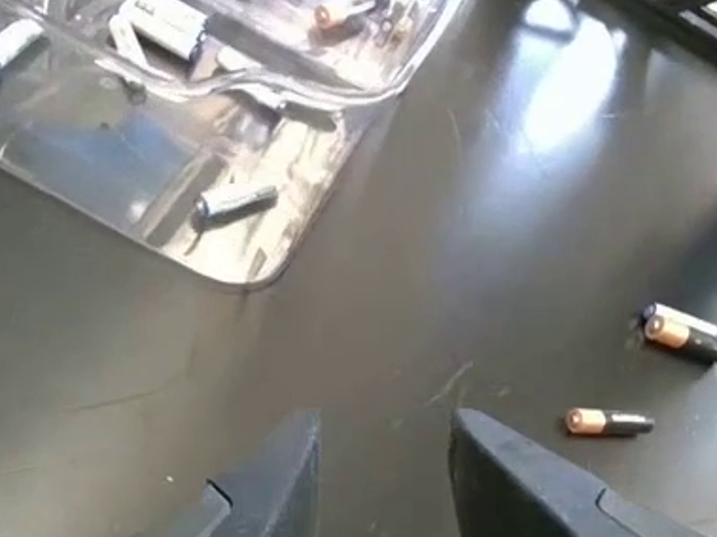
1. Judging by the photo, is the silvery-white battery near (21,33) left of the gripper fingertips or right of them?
left
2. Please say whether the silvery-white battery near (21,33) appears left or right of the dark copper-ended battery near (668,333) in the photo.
left
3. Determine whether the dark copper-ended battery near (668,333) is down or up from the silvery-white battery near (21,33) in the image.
down
